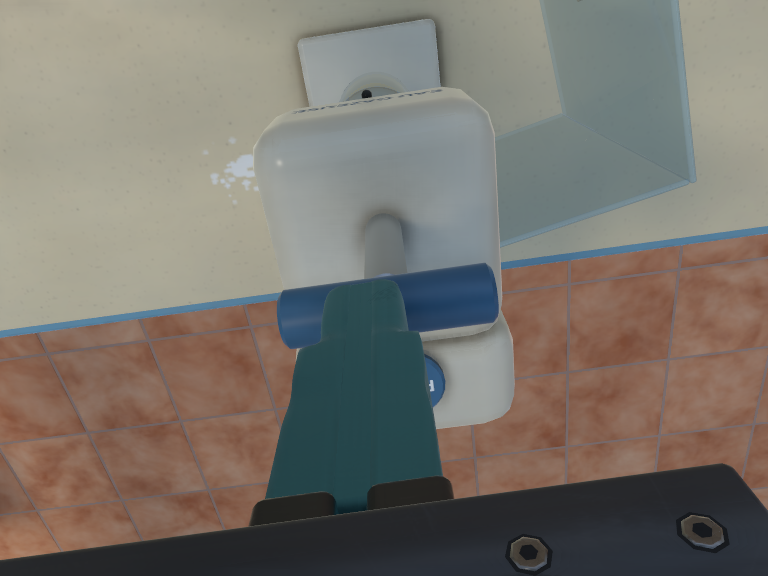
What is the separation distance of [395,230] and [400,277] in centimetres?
5.4

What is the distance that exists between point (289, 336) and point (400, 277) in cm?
4.0

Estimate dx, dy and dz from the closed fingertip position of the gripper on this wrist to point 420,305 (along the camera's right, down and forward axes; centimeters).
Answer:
(1.5, -0.5, 1.6)

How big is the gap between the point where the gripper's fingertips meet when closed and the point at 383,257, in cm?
4.7

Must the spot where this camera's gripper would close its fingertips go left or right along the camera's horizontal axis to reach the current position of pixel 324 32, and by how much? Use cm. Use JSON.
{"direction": "left", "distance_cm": 5.3}

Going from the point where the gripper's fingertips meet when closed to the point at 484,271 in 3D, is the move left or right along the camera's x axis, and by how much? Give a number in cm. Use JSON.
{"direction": "right", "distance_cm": 3.6}

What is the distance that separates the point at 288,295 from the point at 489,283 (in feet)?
0.210

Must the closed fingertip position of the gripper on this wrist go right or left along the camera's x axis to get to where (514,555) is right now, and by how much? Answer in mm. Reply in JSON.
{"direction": "right", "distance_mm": 17}

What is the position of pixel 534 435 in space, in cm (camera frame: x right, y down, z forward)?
(48.5, 47.5, 174.0)

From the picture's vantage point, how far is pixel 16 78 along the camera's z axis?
1.721 feet

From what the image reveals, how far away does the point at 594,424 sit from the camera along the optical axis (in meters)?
1.724

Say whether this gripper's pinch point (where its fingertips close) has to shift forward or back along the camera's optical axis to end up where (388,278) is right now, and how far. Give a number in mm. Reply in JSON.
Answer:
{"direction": "forward", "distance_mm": 21}

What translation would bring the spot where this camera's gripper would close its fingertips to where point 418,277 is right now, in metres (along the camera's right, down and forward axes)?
(0.015, -0.014, 0.019)

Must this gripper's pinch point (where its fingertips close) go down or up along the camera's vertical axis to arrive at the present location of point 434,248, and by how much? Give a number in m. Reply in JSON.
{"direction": "up", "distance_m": 0.029}

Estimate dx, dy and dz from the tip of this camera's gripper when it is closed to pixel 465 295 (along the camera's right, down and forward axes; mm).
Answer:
(29, -8, 15)

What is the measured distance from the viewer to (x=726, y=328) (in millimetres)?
1571

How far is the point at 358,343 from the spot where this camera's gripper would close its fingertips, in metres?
0.034

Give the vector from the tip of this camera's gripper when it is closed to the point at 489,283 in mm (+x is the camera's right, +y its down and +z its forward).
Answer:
(37, -12, 15)

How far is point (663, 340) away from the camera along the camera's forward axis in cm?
158.5

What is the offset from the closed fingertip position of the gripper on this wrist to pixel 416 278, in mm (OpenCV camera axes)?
(14, -14, 19)
